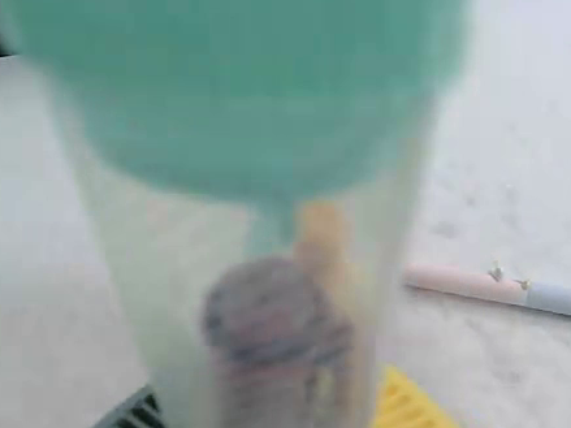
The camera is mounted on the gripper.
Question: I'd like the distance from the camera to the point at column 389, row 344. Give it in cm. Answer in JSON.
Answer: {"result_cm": 25.8}

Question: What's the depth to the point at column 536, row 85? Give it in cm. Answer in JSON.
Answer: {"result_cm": 41.4}

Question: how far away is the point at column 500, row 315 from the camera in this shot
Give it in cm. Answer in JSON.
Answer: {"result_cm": 27.3}

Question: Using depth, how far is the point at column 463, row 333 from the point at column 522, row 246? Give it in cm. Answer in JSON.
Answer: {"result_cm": 6.9}

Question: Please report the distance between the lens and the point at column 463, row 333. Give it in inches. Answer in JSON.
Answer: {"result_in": 10.4}

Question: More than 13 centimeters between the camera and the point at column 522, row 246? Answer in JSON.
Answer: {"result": true}

